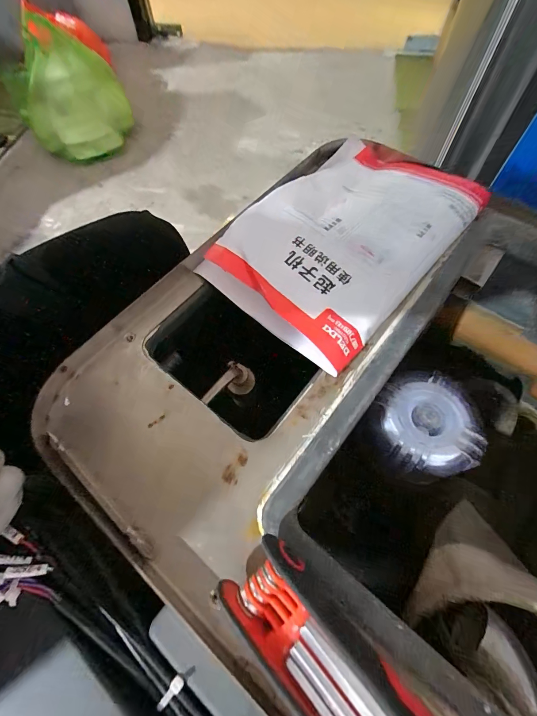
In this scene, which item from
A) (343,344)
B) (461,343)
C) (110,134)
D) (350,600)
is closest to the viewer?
(350,600)

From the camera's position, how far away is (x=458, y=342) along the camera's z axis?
36.4 cm

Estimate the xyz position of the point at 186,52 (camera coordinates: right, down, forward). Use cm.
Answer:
(-39.6, -148.1, 155.2)

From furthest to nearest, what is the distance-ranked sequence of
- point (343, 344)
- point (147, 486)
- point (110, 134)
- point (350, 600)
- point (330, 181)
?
point (110, 134), point (330, 181), point (343, 344), point (147, 486), point (350, 600)

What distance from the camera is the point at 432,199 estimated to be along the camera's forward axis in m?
0.250

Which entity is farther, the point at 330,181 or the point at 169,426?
the point at 330,181

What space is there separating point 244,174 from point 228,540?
1.634 meters

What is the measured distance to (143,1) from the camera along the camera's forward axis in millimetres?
1501

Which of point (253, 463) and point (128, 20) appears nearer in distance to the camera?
point (253, 463)

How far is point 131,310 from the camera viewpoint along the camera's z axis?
0.758 ft

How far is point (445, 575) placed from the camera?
0.673ft

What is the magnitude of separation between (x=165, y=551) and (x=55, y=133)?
5.230 feet

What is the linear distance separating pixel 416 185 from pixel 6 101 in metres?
2.108

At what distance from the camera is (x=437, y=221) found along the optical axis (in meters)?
0.240

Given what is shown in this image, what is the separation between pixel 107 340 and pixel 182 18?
2584 millimetres

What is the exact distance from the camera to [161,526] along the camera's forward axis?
0.171 m

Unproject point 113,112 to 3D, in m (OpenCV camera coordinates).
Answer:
(-0.697, -1.100, 1.435)

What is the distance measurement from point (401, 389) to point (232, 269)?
0.533 feet

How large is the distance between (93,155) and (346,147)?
1.468 metres

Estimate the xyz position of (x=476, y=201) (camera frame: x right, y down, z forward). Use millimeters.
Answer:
(165, -125, 255)

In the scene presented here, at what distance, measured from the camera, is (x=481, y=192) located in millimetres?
256

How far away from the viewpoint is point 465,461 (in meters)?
0.236

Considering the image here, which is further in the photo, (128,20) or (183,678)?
(128,20)
